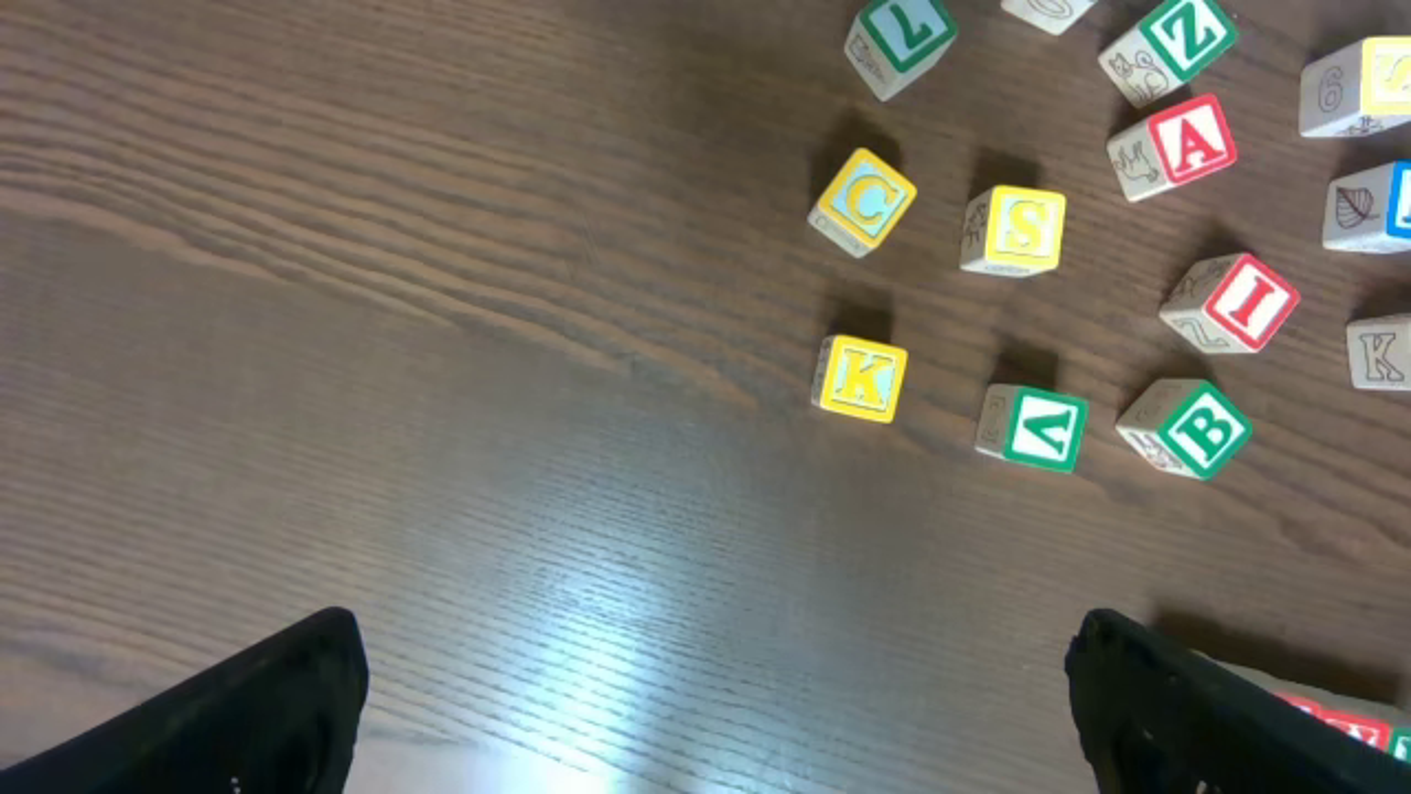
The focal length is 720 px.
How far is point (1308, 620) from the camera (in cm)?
32.1
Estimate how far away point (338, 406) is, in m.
0.317
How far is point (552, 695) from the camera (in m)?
0.323
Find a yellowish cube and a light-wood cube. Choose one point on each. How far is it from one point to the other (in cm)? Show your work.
Yellowish cube: pixel (860, 373), depth: about 28.5 cm
Light-wood cube: pixel (1231, 301), depth: about 28.4 cm
Difference in the image plane: about 15.1 cm
Depth difference = 28.5 - 28.4 = 0.1 cm
Straight-line distance = sqrt(difference in the image plane^2 + depth difference^2) = sqrt(15.1^2 + 0.1^2) = 15.1 cm
